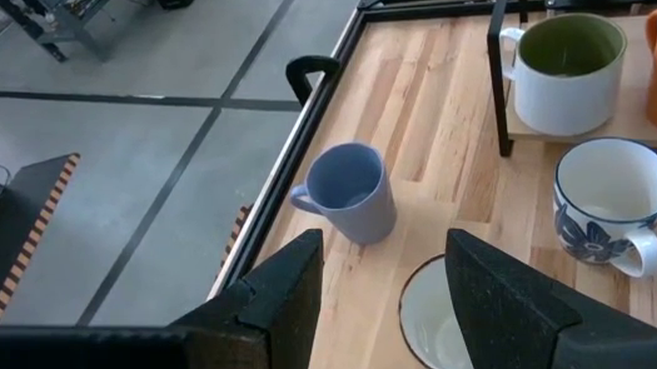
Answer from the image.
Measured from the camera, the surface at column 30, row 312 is 1.94 m away.
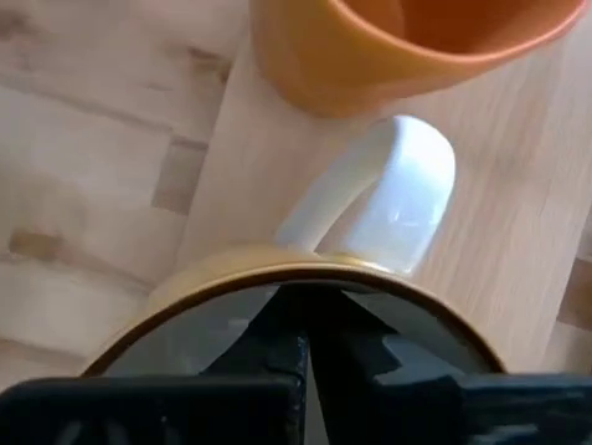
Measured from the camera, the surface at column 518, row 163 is 0.21 m away.
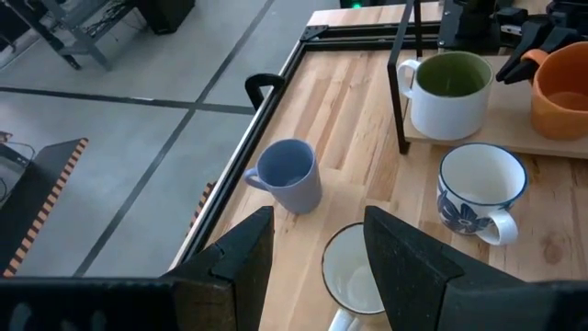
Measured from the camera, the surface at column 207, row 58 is 2.65 m away.
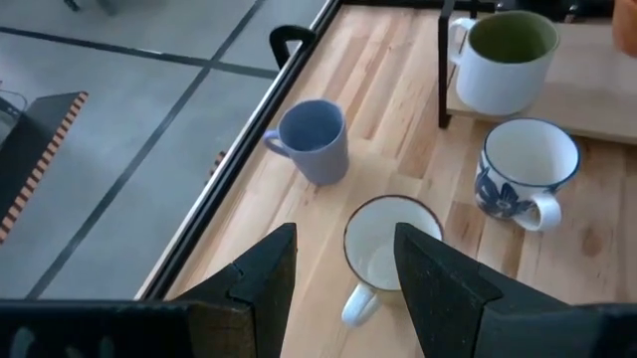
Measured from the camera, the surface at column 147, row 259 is 1.52 m away.
